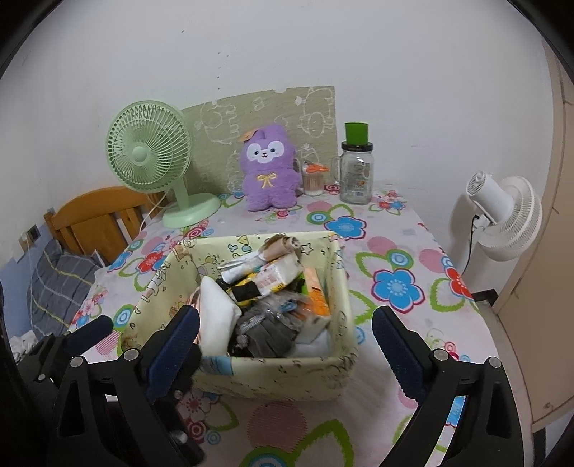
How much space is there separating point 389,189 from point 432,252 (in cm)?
28.1

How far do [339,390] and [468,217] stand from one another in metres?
0.835

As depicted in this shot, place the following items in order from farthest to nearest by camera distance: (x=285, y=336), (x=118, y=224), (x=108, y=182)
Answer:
(x=118, y=224) → (x=108, y=182) → (x=285, y=336)

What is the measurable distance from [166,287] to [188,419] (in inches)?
5.93

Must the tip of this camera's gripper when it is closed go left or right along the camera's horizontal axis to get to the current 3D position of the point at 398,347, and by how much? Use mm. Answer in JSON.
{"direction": "right", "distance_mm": 47}

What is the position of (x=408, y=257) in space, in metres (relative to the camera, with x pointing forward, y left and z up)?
(0.329, -0.206, -0.018)

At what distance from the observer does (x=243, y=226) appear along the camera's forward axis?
470 millimetres

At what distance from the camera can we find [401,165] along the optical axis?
55.6cm

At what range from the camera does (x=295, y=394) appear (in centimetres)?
15.5

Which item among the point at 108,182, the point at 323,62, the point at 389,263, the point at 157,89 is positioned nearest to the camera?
the point at 389,263

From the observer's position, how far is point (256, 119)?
517 millimetres

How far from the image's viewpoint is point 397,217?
16.90 inches

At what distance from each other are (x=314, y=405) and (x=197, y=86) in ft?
2.323

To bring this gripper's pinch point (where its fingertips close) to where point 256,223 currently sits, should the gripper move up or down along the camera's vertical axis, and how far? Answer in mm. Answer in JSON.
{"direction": "up", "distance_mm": 86}

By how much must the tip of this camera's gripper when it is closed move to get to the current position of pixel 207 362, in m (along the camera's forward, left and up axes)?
(0.000, 0.054, -0.042)

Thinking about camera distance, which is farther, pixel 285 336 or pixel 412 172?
pixel 412 172

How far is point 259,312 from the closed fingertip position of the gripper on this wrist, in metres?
0.085

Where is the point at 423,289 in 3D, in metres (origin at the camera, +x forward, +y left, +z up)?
(0.269, -0.198, -0.062)

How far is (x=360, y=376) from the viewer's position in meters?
0.192

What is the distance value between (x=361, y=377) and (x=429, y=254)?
249 millimetres

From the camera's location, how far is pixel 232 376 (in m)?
0.135

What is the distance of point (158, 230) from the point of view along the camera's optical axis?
0.511 m

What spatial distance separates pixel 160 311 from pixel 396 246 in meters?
0.367

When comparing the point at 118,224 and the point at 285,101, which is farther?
the point at 118,224

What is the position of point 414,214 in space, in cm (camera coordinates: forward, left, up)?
(43.4, -29.0, 7.2)

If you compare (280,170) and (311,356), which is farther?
(280,170)

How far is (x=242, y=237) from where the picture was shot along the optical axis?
9.83 inches
